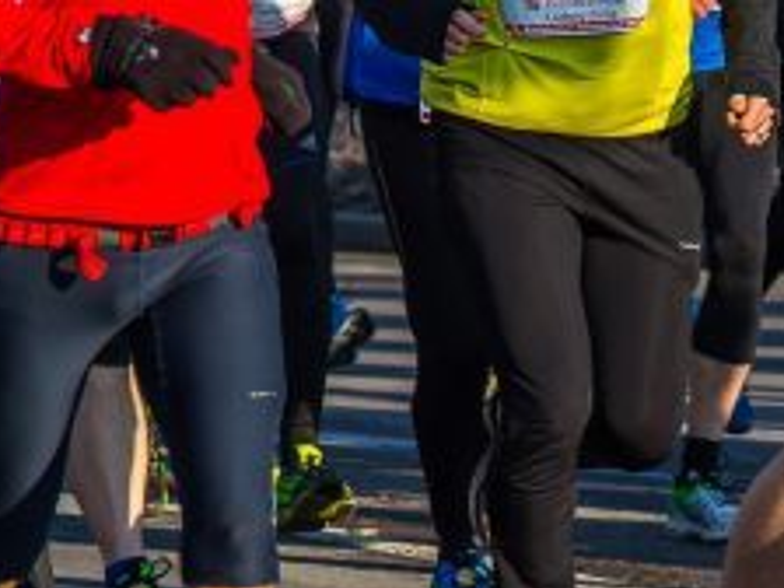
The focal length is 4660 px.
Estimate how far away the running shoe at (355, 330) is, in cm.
1493.8
